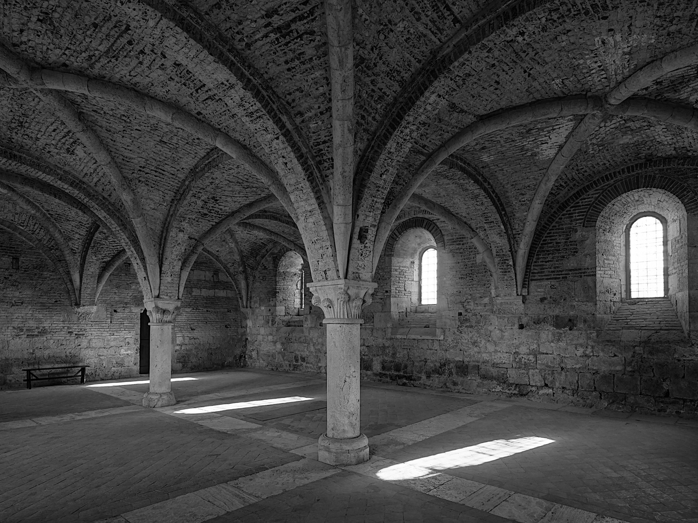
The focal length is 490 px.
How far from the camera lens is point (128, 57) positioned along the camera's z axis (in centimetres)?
546

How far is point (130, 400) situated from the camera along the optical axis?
10518 mm

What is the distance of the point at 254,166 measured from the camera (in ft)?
22.4

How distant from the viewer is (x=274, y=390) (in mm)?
11906

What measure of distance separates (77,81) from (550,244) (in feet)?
28.9

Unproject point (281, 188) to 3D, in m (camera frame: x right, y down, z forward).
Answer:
(-0.95, -1.04, 6.89)

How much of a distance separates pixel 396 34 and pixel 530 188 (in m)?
5.28

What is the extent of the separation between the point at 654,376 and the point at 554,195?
3.77 m

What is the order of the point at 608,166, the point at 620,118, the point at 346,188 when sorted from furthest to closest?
the point at 608,166, the point at 620,118, the point at 346,188

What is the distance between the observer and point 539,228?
10.2 m

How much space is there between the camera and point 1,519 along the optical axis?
13.8 ft

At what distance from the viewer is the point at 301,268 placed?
55.6ft

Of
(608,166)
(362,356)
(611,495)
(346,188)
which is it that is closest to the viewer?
(611,495)

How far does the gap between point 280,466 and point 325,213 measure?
3.01 m

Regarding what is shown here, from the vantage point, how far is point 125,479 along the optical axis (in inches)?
205

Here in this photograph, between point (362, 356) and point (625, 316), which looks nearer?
point (625, 316)

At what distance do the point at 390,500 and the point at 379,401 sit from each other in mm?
5508

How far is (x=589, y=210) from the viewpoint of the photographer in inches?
381

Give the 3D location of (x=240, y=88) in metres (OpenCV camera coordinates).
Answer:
(-1.19, -1.91, 5.36)

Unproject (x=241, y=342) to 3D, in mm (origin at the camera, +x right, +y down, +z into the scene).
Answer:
(-3908, 2925, 17639)

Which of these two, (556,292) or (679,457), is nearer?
(679,457)

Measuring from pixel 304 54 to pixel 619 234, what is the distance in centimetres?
781
